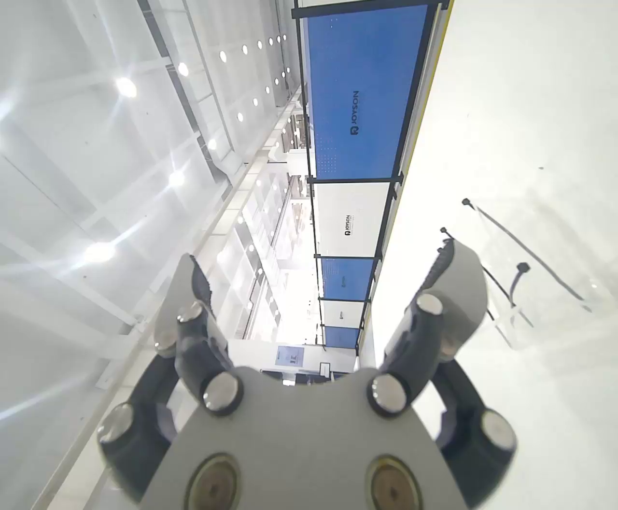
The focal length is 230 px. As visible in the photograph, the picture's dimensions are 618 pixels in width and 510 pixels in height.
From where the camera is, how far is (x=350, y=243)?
10.284ft

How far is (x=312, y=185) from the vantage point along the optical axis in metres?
2.651

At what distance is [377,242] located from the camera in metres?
3.048

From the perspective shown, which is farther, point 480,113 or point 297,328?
point 297,328

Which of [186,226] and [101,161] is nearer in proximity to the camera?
[101,161]

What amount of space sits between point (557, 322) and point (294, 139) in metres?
6.833

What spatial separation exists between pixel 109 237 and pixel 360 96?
338.5cm

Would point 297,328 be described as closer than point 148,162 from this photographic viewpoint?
No

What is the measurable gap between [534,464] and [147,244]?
4.128 metres

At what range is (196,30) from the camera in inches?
136.92

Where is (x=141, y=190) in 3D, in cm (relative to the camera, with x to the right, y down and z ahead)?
(-243.7, -77.6, 304.3)

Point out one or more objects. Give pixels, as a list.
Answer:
- small clear plastic rack (517,325)

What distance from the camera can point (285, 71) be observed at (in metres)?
6.338

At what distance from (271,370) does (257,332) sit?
1.601 metres

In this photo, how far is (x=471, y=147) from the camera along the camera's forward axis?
0.249m

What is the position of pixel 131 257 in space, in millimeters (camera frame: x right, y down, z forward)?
(-2616, 178, 3074)

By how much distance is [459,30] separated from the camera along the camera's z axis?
26.6 cm

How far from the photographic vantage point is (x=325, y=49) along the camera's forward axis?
1.802m
